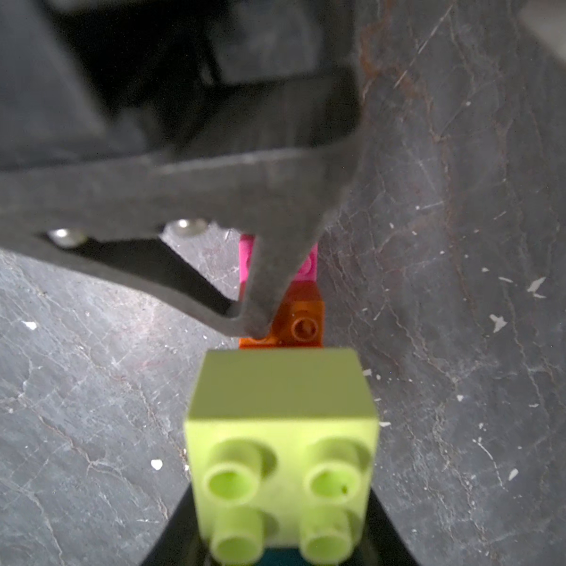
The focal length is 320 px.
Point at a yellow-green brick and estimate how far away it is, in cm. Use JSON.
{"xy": [281, 421], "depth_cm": 6.0}
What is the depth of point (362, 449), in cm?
6.3
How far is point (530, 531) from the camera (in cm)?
22.9
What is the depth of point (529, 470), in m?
0.206
